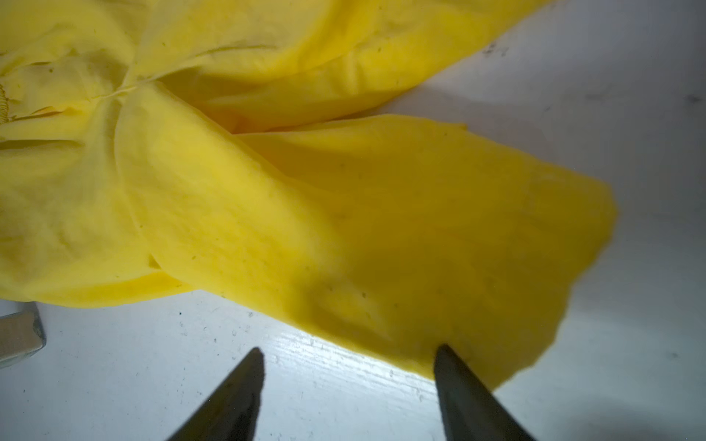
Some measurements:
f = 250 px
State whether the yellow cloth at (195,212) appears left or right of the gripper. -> left
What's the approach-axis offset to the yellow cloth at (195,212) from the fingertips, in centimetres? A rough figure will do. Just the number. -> 5
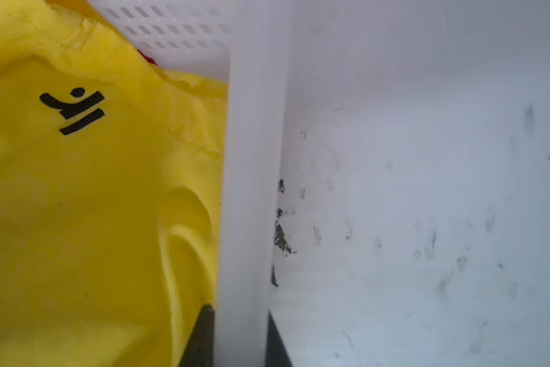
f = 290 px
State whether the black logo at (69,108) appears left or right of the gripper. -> left
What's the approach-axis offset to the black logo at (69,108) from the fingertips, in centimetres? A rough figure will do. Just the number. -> 15
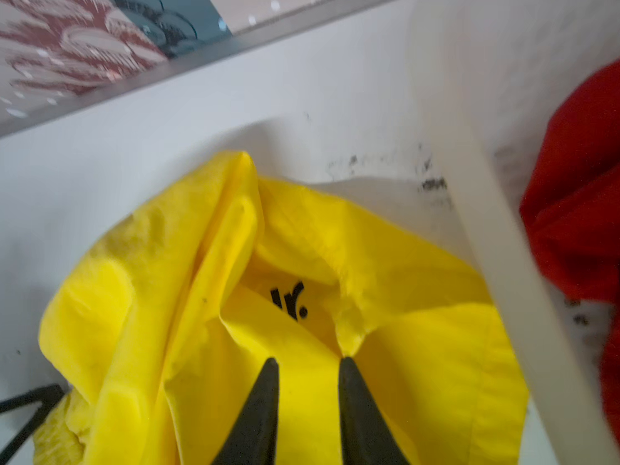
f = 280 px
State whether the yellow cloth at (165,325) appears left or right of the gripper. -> left
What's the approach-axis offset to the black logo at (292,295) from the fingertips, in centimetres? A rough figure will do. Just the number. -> 9
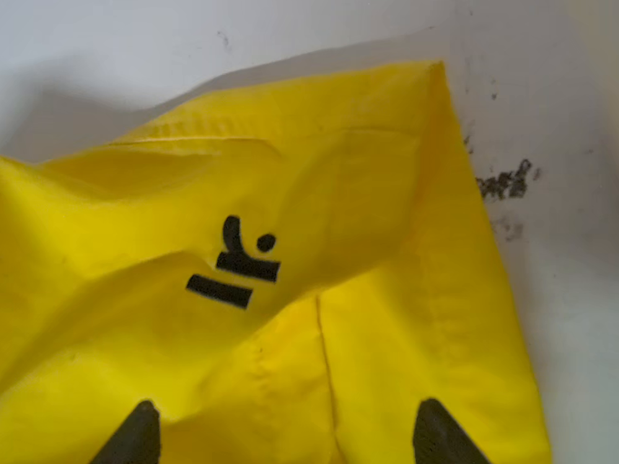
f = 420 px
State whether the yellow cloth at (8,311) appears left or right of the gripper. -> left
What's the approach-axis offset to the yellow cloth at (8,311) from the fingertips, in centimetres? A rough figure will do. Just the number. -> 5
